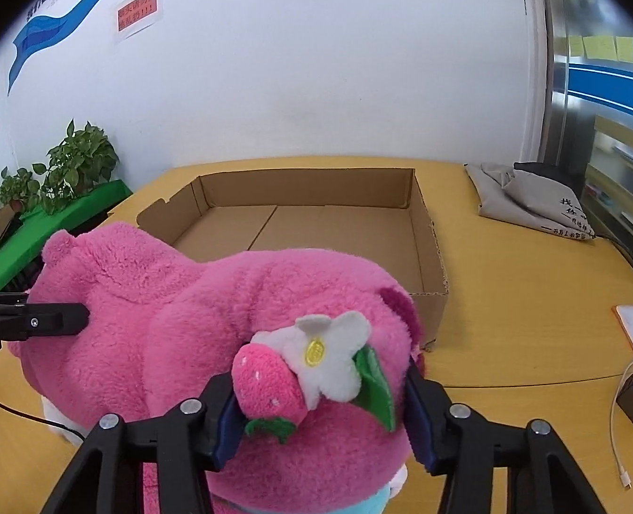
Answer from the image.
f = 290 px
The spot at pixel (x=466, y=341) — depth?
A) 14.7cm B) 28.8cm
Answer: B) 28.8cm
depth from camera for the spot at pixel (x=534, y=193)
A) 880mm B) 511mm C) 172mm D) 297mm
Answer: B) 511mm
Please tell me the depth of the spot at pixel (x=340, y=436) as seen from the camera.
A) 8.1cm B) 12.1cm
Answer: A) 8.1cm
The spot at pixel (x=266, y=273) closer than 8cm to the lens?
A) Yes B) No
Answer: B) No
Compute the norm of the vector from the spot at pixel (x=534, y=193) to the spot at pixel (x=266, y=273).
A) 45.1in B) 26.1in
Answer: B) 26.1in
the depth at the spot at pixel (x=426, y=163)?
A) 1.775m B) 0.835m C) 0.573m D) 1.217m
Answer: B) 0.835m
